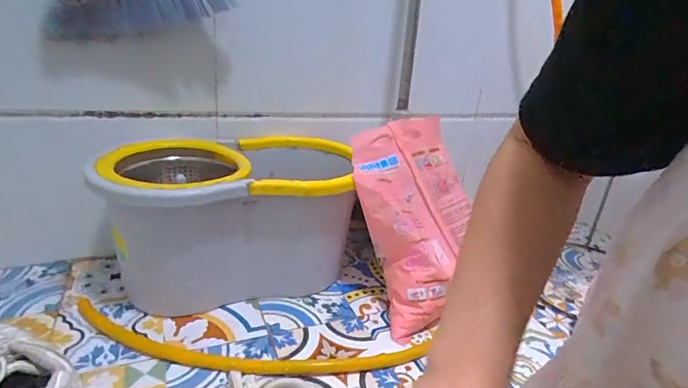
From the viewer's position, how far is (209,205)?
1.959ft

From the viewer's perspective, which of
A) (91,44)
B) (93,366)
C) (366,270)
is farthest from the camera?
(366,270)

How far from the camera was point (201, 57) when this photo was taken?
72.9cm

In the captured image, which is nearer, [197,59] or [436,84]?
[197,59]

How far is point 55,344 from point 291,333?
32.9cm

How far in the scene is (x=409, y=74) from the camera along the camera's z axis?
2.764ft

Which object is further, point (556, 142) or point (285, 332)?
point (285, 332)

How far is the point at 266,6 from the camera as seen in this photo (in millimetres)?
732

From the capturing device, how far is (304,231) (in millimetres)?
694

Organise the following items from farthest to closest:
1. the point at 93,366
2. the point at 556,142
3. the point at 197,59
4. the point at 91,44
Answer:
the point at 197,59
the point at 91,44
the point at 93,366
the point at 556,142

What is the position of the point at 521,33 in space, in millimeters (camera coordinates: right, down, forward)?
(408, -368, 982)

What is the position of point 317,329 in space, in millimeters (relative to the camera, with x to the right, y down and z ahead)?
(-43, 214, 675)

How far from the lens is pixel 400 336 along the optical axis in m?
0.663

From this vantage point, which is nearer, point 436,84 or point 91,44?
point 91,44

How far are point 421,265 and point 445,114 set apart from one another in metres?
0.427

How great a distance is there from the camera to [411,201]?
722 mm

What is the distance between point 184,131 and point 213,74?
0.378ft

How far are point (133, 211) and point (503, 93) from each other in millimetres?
834

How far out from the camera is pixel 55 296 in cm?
69.1

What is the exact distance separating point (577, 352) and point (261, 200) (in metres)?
0.448

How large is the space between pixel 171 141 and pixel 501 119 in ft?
2.403

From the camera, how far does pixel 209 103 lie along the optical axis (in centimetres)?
77.9

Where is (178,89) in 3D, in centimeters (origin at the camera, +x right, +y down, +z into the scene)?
(-28.8, -18.1, 74.0)
